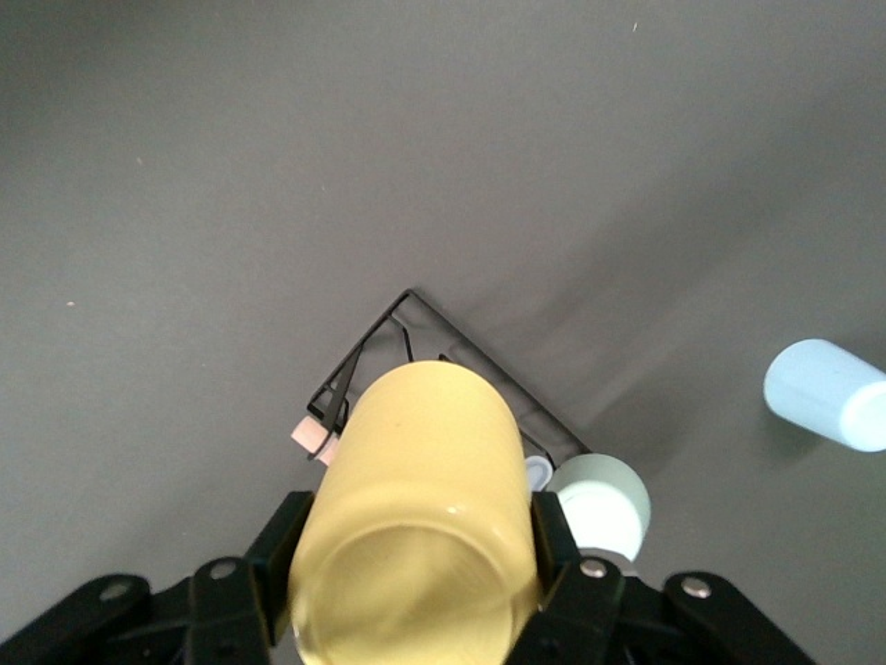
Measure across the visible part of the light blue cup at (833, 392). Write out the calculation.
Physical span ≈ 7.2 cm
Endpoints: (816, 433), (851, 353)
Apparent span = sqrt((851 - 816)^2 + (433 - 353)^2) = 87 px
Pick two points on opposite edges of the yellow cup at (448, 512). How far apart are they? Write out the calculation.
Physical span ≈ 5.8 cm
Endpoints: (310, 512), (529, 512)
Apparent span = 529 - 310 = 219 px
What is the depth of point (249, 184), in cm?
40.6
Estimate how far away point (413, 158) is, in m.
0.41
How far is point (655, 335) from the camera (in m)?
0.45
